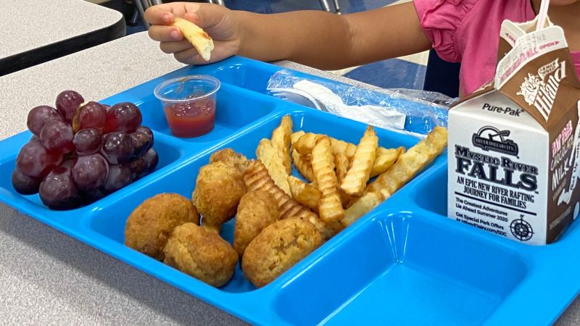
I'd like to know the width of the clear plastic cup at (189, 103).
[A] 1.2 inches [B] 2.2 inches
[B]
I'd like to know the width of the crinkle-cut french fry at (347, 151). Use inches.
0.5 inches
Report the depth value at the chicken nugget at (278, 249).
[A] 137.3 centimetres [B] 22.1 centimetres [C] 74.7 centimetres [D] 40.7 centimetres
[C]
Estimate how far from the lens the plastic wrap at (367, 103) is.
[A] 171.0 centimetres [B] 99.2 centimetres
[B]
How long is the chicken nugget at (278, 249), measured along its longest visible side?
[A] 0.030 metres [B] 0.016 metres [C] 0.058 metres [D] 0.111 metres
[C]
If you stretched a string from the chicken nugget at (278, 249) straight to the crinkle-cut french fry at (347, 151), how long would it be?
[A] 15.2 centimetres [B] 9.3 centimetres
[A]
